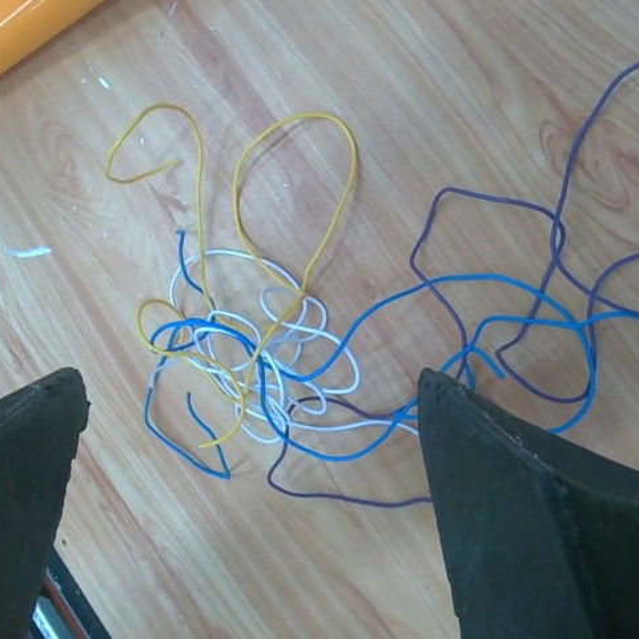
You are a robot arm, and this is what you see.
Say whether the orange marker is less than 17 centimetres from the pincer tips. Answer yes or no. No
